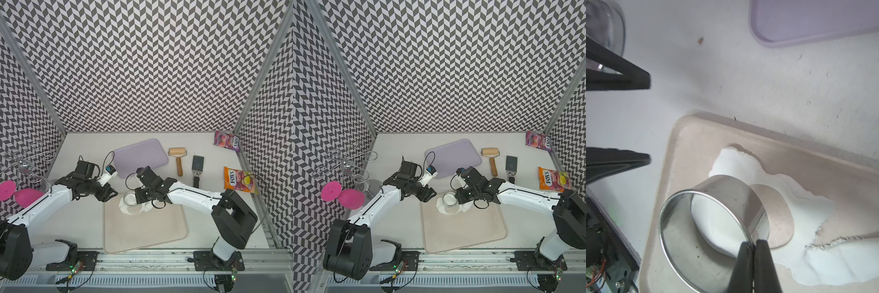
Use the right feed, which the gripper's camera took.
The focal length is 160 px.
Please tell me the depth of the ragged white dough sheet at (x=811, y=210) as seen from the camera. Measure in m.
0.15 m
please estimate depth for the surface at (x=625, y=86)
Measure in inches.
6 in
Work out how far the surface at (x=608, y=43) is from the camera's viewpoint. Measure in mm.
295 mm
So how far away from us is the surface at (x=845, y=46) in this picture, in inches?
6 in
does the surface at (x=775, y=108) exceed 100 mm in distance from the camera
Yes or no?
yes
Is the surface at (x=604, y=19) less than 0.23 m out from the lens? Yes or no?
no
